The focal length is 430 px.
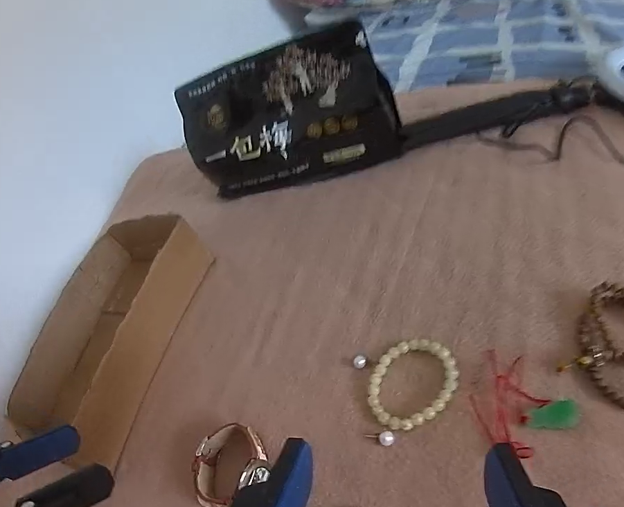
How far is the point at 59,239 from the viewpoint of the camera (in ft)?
2.014

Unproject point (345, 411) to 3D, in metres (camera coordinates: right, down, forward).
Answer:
(0.020, 0.100, 0.257)

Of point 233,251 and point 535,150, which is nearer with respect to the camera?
point 535,150

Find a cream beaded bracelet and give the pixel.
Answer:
(413, 385)

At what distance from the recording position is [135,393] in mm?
346

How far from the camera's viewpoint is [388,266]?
32.8 centimetres

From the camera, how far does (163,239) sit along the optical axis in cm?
46.5

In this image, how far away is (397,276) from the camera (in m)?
0.316

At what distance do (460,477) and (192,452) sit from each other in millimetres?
200

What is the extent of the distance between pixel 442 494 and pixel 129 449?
0.892ft

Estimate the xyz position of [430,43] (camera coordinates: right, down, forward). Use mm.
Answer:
(188, -385, 676)

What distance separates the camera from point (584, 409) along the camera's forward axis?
0.616ft

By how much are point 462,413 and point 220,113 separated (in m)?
0.398

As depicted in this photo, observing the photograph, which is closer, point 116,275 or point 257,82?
point 257,82

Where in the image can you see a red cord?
(501,407)

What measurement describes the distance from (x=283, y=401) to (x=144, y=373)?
0.152 m

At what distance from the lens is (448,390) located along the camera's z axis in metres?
0.234

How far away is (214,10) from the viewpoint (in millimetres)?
880

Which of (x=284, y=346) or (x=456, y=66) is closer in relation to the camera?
(x=284, y=346)
